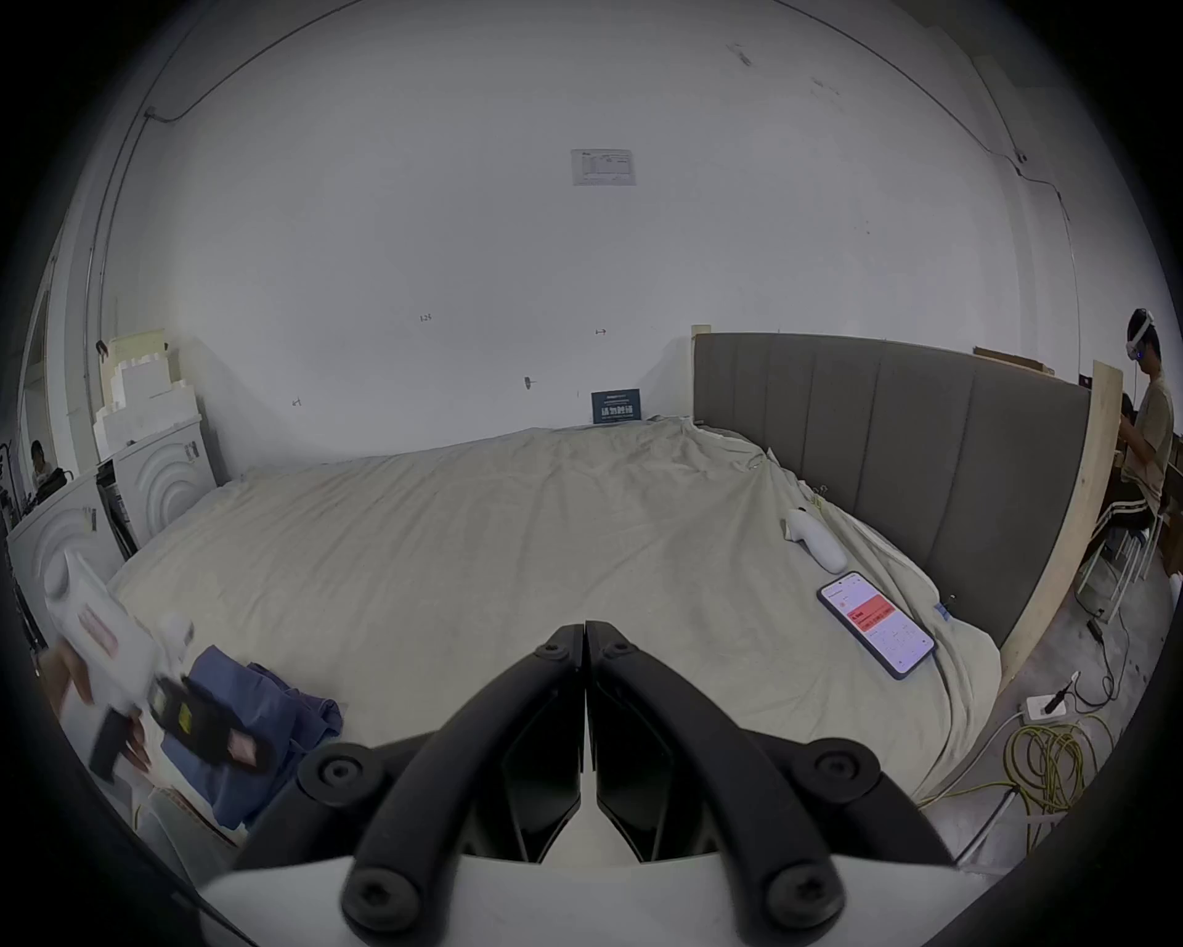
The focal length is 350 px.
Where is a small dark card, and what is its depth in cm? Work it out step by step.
Pixel: (610, 405)
Opposite edges: (592, 407), (639, 404)
Size in pixels = √((639 − 592)² + (407 − 404)²) = 47 px
Physical size ≈ 17.2 cm
Distance = focal length × physical size / size in pixels = 350 × 17.2 / 47 = 128.1 cm
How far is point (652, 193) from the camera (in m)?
0.98
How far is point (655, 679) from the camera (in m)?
0.07
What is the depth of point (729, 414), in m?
0.91
